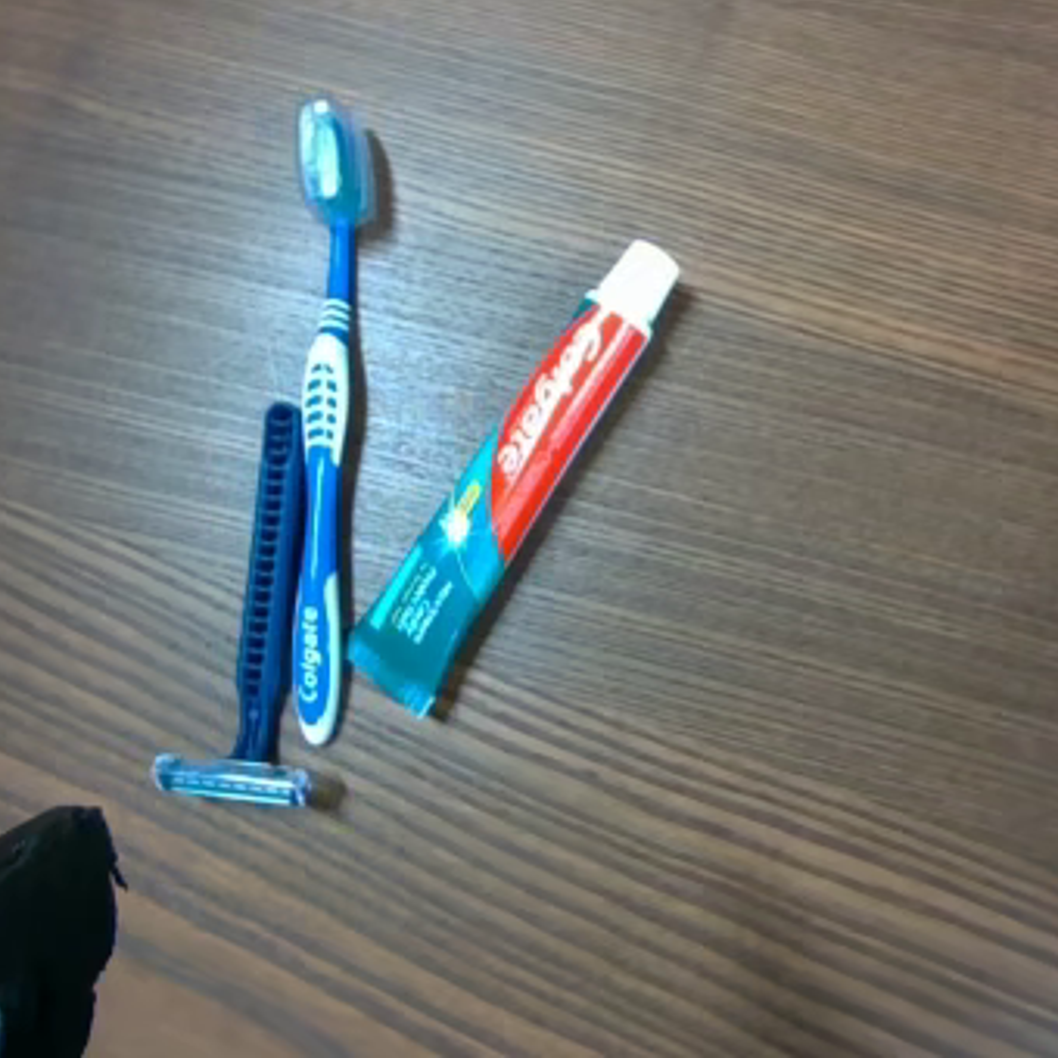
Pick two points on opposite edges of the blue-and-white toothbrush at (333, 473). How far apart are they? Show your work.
True size ≈ 18.4 cm
Opposite edges: (332, 736), (336, 107)
Size in pixels = √((336 − 332)² + (736 − 107)²) = 629 px
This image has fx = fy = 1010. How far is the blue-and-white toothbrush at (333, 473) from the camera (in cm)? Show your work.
Distance = focal length × true size ÷ size in pixels = 1010 × 18.4 ÷ 629 = 29.5 cm
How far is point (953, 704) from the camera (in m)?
0.27
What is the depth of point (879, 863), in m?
0.27
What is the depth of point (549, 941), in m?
0.28
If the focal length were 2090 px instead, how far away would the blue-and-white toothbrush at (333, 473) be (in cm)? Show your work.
Distance = focal length × true size ÷ size in pixels = 2090 × 18.4 ÷ 629 = 61.1 cm
